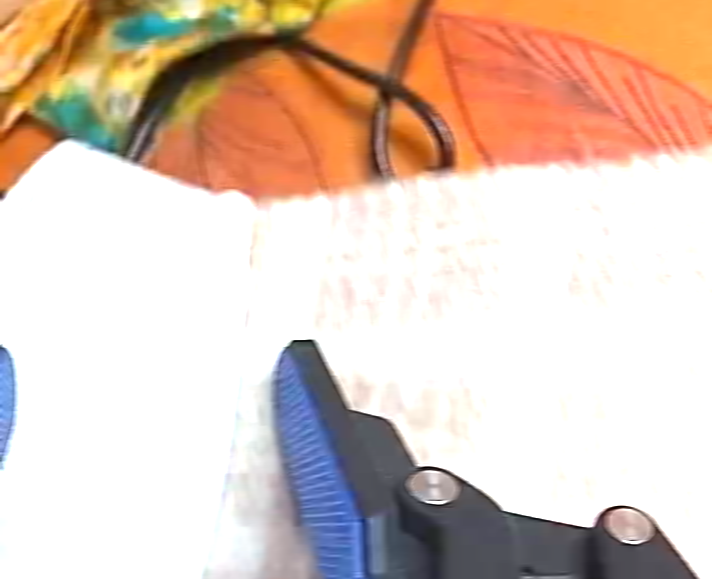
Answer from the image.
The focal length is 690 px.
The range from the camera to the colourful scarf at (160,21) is 6 inches.
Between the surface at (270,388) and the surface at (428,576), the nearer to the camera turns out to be the surface at (428,576).
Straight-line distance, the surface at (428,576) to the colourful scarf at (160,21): 6 inches.
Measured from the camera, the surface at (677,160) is 5 inches away.
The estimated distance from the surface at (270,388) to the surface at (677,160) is 4 inches.
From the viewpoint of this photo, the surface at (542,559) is 3 inches away.
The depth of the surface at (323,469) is 4 inches.
